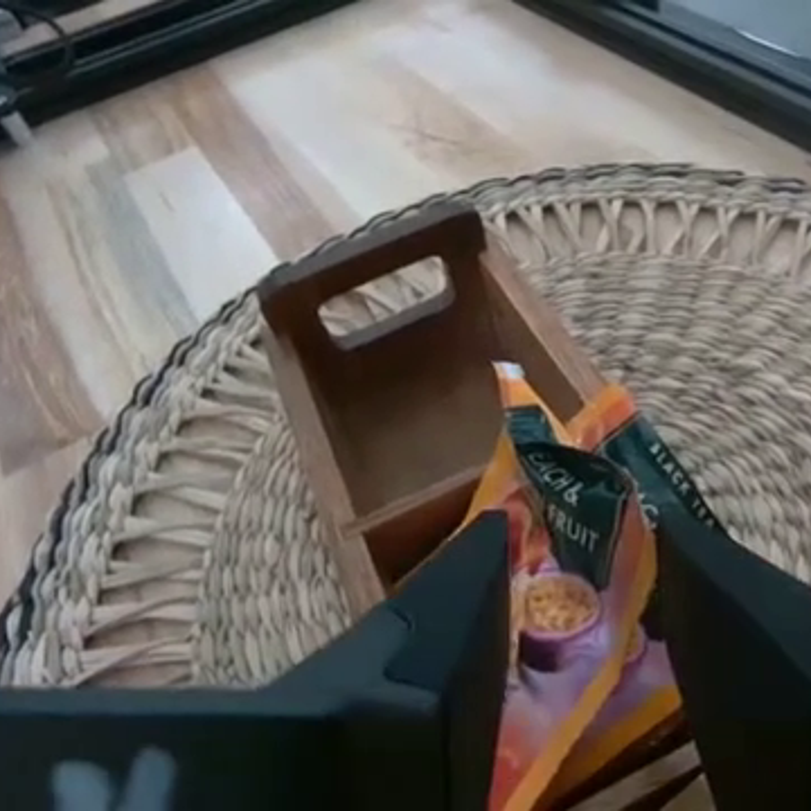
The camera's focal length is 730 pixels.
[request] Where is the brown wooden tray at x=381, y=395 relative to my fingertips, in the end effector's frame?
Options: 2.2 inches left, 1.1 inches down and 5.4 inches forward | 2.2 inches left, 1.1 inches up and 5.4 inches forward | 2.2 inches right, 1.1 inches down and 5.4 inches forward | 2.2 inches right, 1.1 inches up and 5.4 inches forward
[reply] 2.2 inches left, 1.1 inches down and 5.4 inches forward
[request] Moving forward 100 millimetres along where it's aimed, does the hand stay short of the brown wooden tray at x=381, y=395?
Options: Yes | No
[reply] Yes
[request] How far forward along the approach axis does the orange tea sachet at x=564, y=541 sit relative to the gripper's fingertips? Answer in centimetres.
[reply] 1.5 centimetres
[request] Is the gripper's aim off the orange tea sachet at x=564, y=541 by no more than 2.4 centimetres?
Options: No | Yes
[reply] Yes
